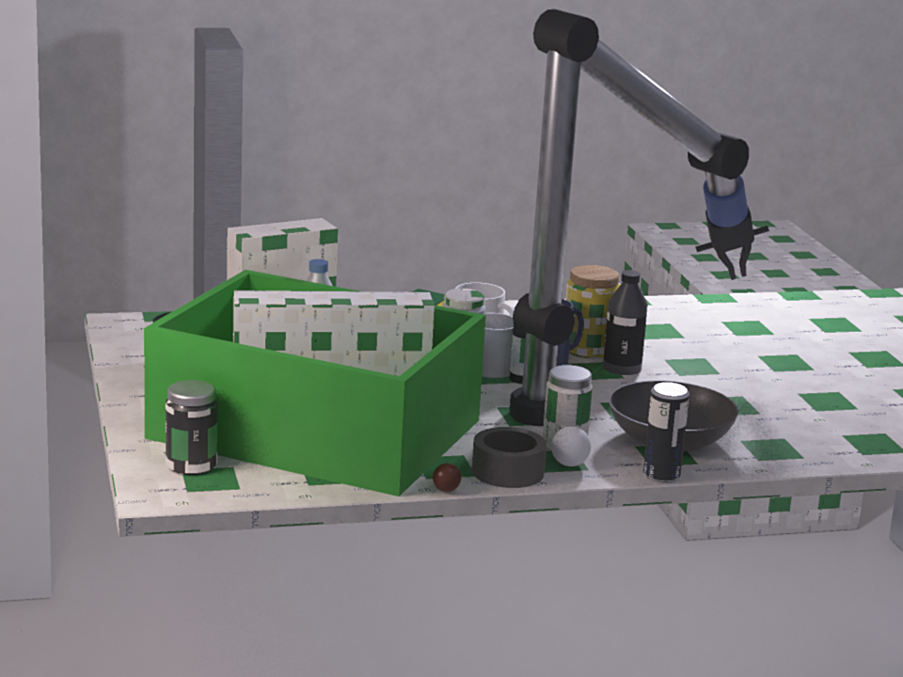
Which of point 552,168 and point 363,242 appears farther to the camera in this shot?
point 363,242

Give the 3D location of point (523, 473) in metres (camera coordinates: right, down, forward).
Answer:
(0.100, 0.187, 2.560)

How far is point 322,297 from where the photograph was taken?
2.661 m

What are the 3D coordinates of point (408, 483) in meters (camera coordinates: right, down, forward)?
(-0.059, 0.200, 2.545)

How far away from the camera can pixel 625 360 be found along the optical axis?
9.773ft

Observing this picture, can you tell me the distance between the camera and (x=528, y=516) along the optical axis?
14.489ft

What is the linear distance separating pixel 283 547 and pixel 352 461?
1.715 meters

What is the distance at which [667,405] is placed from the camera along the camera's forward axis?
8.407 feet

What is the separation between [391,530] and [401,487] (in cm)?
180.6

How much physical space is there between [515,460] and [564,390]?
0.499 feet

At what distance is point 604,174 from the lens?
551.8cm

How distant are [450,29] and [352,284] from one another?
803mm

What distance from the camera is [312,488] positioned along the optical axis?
2.529 meters

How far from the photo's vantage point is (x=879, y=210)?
18.937 ft

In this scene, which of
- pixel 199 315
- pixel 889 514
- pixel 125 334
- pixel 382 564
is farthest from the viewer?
pixel 889 514

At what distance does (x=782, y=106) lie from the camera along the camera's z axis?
5571 mm

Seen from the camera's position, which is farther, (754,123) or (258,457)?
(754,123)
